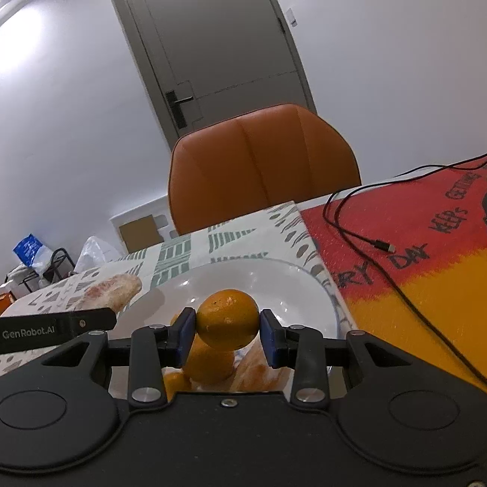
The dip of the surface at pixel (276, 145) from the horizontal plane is 71°.
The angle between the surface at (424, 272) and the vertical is 90°.
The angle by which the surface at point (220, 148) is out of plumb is 29°.
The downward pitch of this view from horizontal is 27°.
